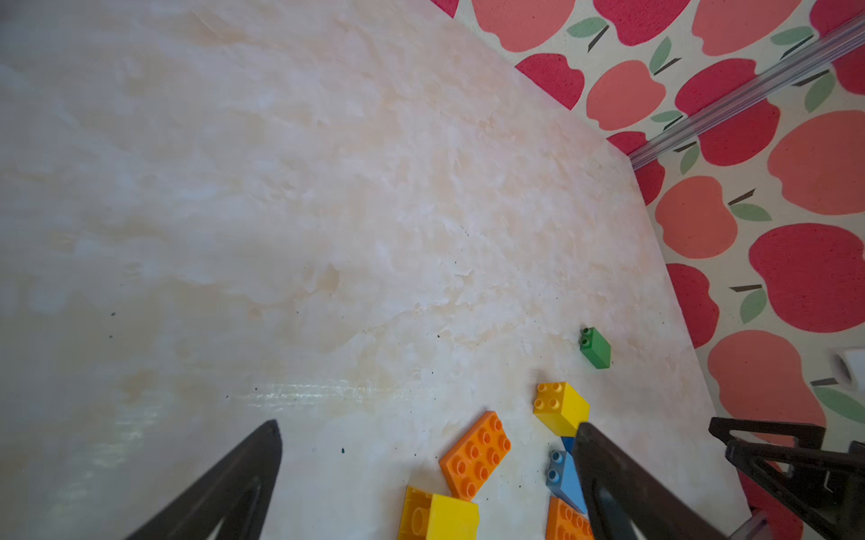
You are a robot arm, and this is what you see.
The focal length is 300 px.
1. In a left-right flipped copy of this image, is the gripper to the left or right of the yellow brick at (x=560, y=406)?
Right.
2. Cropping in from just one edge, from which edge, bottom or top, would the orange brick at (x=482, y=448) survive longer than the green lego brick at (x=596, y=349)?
Top.
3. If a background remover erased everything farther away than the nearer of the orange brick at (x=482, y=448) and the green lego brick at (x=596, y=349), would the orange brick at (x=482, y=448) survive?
Yes.
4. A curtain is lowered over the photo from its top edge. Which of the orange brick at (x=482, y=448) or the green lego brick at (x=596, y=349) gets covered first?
The green lego brick.
